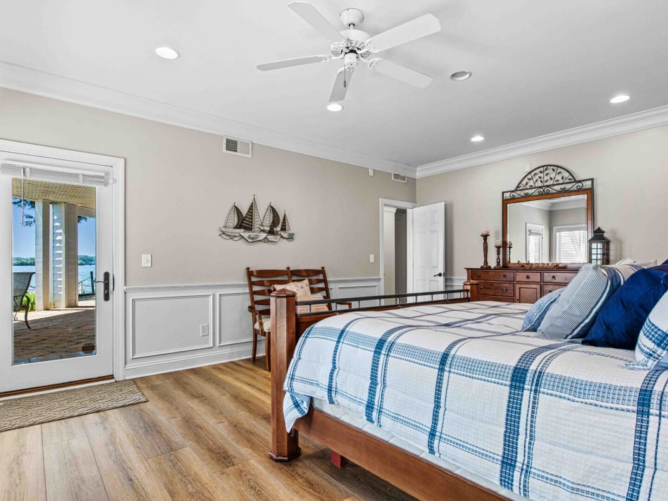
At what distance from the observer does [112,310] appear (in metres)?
3.51

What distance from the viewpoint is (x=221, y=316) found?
407 cm

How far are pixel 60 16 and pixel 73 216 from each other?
1570mm

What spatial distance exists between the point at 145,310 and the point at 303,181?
2.19 metres

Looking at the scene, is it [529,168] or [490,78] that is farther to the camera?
[529,168]

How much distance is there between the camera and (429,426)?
4.35 feet

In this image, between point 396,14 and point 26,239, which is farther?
point 26,239

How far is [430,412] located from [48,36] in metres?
3.15

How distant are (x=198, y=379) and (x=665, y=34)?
4.26 meters

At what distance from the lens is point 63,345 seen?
3.30 m

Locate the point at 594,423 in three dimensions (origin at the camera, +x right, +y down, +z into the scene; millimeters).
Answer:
(660, 438, 985)

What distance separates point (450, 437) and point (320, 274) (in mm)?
3543

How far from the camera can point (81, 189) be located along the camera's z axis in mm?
3406

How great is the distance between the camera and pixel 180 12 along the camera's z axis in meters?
2.33

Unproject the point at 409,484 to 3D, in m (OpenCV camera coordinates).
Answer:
(0.28, 0.86, 1.45)

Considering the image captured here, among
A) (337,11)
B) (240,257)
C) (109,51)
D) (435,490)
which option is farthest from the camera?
(240,257)

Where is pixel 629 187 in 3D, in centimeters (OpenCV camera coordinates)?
(294, -63, 385)

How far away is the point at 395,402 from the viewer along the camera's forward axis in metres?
1.45

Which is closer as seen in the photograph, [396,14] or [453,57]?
[396,14]

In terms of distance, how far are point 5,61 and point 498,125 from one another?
423 centimetres

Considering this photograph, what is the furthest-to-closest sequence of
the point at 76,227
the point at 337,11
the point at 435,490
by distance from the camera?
the point at 76,227
the point at 337,11
the point at 435,490

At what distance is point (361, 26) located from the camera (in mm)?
2441

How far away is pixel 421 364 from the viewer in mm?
1392
